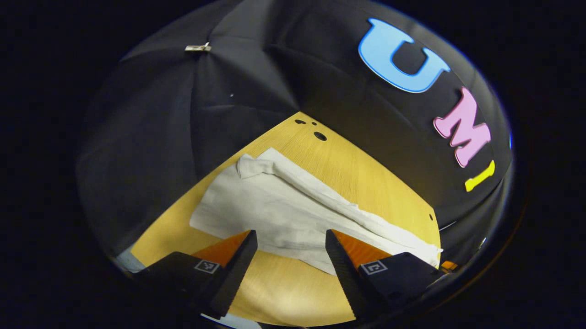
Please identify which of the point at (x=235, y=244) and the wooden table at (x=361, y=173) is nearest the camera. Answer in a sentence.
The closer one is the point at (x=235, y=244).
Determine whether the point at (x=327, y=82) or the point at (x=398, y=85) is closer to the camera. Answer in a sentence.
The point at (x=398, y=85) is in front.
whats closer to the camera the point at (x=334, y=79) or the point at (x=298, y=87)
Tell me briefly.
The point at (x=334, y=79).
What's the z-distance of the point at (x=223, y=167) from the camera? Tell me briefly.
Approximately 23.4 centimeters.
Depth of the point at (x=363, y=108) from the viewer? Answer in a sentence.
It's about 47.2 centimeters away.
